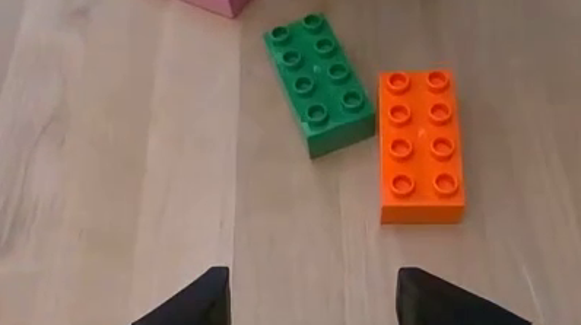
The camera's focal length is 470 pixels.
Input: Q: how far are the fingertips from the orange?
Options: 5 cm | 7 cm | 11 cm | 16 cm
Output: 11 cm
